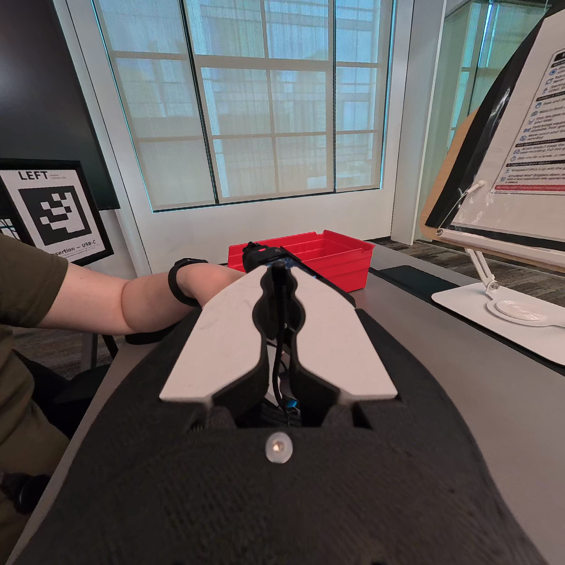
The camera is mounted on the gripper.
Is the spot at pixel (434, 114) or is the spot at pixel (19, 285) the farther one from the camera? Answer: spot at pixel (434, 114)
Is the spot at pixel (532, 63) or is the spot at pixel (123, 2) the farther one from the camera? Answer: spot at pixel (123, 2)
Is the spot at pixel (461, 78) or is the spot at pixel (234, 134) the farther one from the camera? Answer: spot at pixel (461, 78)
